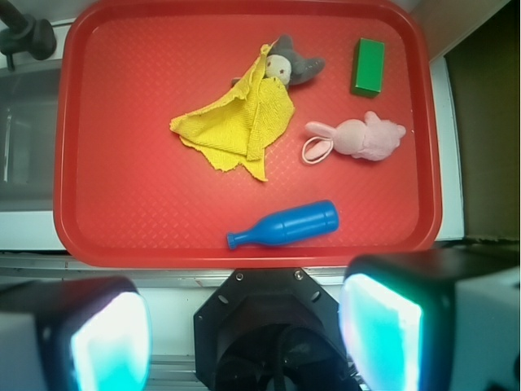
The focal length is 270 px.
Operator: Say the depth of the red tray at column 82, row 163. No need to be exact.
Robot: 28 centimetres
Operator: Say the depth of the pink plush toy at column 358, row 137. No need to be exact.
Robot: 25 centimetres
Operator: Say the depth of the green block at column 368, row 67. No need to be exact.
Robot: 28 centimetres
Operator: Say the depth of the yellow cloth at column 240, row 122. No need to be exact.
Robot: 27 centimetres
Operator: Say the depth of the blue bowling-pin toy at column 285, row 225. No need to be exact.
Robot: 25 centimetres
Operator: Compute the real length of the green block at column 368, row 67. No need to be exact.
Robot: 6 centimetres
